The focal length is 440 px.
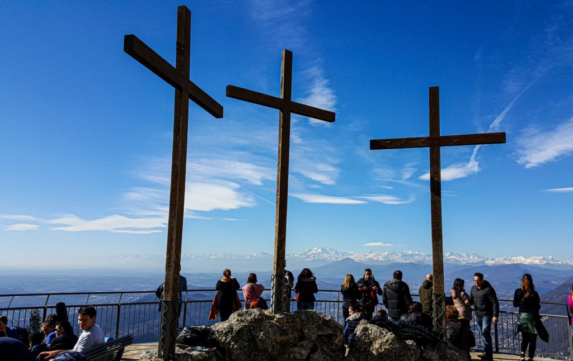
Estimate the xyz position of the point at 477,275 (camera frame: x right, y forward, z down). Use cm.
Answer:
(434, 1010, 215)

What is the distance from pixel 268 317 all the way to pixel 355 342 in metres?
1.72

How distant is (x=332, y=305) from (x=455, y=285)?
14.5 feet

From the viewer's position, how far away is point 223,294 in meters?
10.5

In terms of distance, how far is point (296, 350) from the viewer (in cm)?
771

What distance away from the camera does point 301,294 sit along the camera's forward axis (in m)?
11.0

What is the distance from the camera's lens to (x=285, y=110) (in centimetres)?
889

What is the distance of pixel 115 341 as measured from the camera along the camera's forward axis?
6469 mm

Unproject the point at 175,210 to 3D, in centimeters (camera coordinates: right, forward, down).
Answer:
(-175, 705, 48)

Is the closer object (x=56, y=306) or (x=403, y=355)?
(x=403, y=355)

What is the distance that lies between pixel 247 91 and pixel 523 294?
741 centimetres

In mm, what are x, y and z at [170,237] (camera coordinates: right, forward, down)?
(-1822, 7016, 904)

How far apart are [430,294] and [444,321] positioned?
194 cm

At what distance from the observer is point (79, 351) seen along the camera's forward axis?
611 centimetres

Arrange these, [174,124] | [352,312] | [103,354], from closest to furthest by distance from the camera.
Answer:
[103,354] → [174,124] → [352,312]

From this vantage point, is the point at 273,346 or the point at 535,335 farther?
the point at 535,335

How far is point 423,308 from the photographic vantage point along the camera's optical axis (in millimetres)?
10492

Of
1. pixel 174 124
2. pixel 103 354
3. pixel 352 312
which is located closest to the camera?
pixel 103 354

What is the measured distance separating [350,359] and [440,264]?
264 cm

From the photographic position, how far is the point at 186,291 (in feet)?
34.7

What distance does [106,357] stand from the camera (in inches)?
249

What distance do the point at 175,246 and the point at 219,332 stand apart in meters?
1.77

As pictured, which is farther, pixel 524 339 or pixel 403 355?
pixel 524 339
